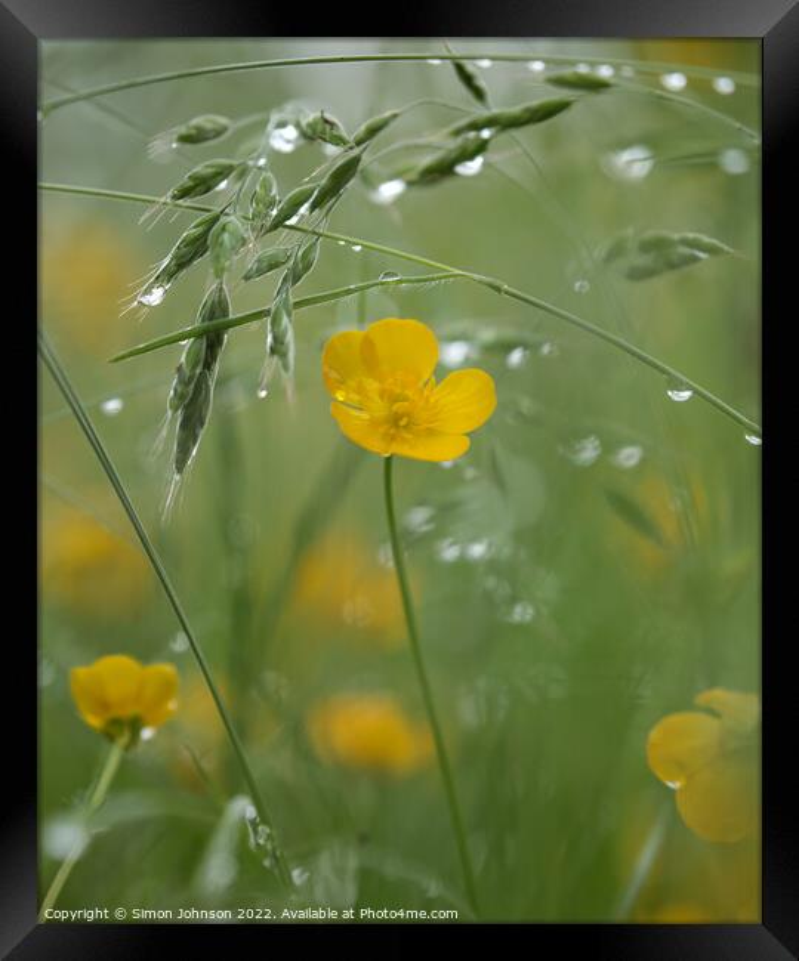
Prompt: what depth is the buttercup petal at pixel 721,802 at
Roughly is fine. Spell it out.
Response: twenty centimetres

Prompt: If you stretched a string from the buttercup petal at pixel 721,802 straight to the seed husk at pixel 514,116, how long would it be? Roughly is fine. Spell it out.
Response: ten centimetres

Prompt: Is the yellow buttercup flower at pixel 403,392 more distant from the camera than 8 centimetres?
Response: yes

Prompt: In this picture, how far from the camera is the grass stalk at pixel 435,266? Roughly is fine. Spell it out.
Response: eighteen centimetres

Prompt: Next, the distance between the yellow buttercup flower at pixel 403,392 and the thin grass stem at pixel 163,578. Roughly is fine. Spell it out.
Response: four centimetres

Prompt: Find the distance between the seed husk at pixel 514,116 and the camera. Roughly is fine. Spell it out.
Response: twenty centimetres

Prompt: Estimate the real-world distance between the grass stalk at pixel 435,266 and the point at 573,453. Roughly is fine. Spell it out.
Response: six centimetres

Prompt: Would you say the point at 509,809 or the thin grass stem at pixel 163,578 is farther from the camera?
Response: the point at 509,809

